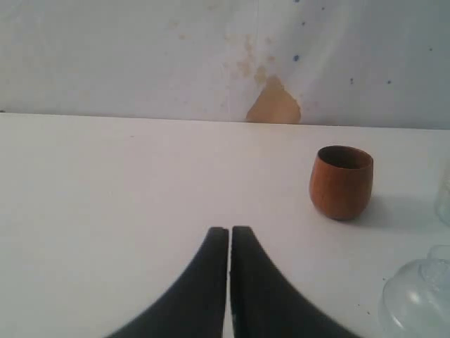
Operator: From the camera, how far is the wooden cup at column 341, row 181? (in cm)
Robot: It's about 41 centimeters away.
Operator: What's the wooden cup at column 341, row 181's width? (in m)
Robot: About 0.07 meters.
